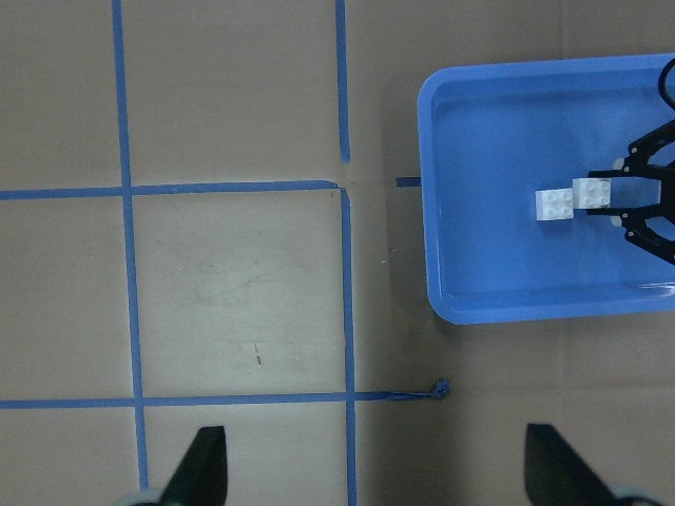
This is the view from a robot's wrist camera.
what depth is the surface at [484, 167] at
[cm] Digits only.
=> 53.4
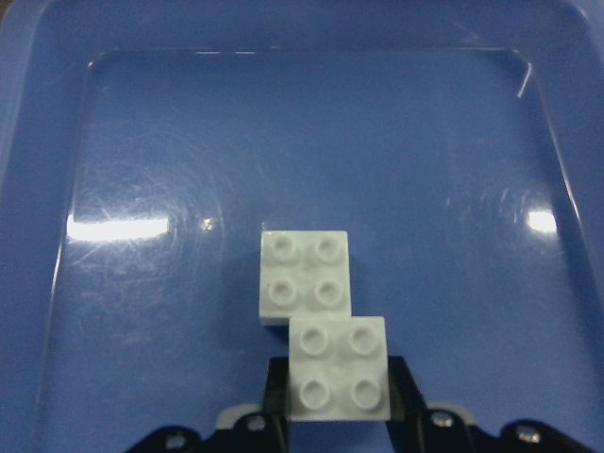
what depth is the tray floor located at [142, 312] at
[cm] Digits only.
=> 16.8
